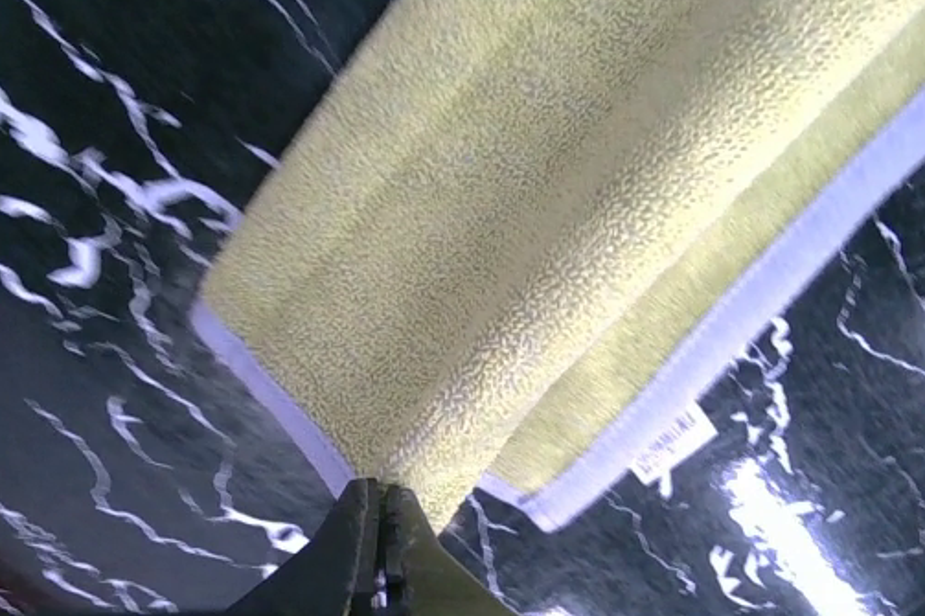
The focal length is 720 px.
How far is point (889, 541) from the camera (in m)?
0.270
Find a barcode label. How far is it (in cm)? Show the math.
Position in the image: (692, 429)
Opposite edges: (636, 477), (706, 417)
Span in the image = √((706 − 636)² + (477 − 417)²) = 92 px
Actual span ≈ 3.1 cm
Distance = focal length × actual span / span in the image = 720 × 3.1 / 92 = 24.3 cm
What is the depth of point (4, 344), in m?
0.211
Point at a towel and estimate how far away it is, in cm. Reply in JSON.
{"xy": [558, 157], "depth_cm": 17.1}
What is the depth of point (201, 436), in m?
0.229
